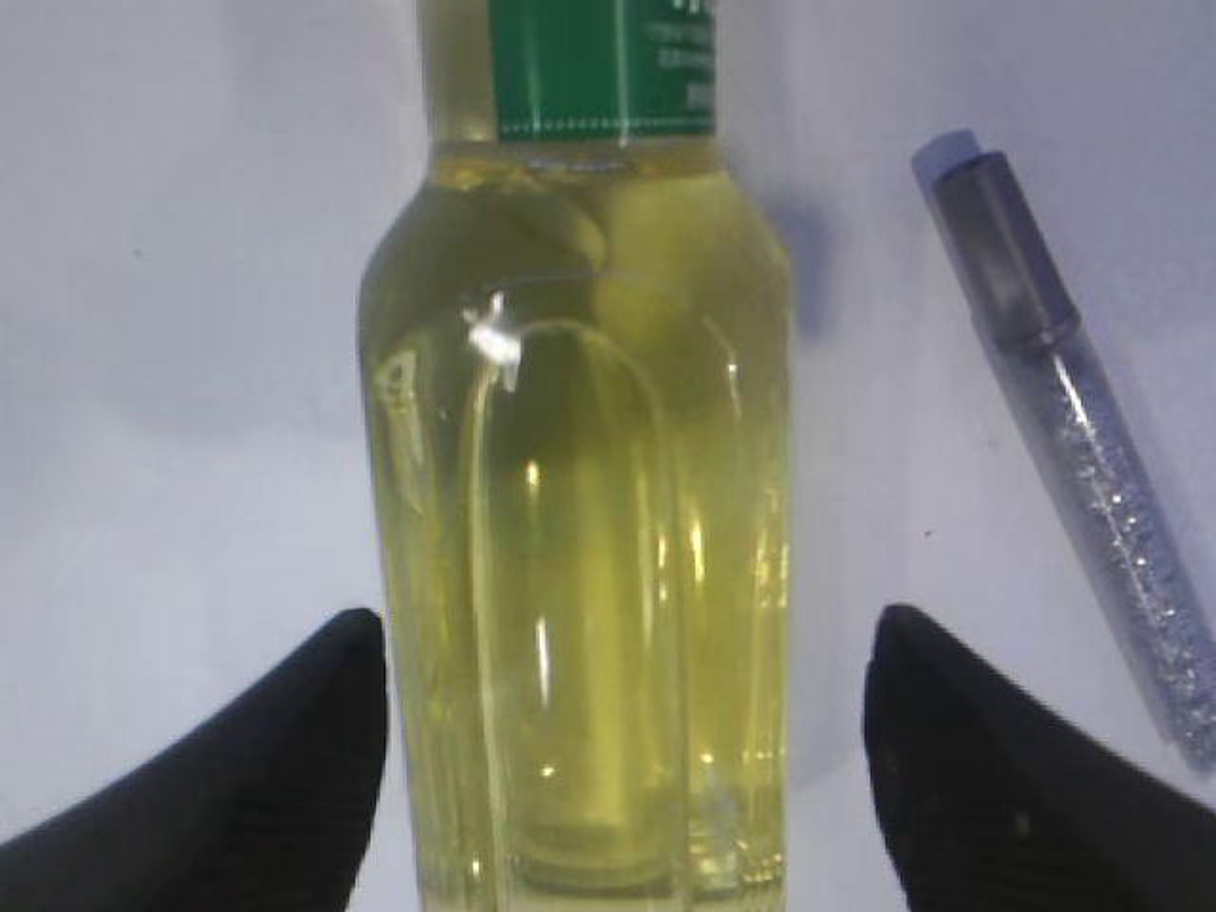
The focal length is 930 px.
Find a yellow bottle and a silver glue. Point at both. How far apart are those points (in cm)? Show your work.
Yellow bottle: at (580, 572), depth: about 12.7 cm
Silver glue: at (1093, 447), depth: about 16.5 cm
Gap in the image plane: about 9.0 cm
Depth gap = 16.5 - 12.7 = 3.8 cm
Distance = sqrt(gap in the image plane^2 + depth gap^2) = sqrt(9.0^2 + 3.8^2) = 9.8 cm
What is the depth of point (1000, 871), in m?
0.084
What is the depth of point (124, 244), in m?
0.173
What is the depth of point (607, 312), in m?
0.117
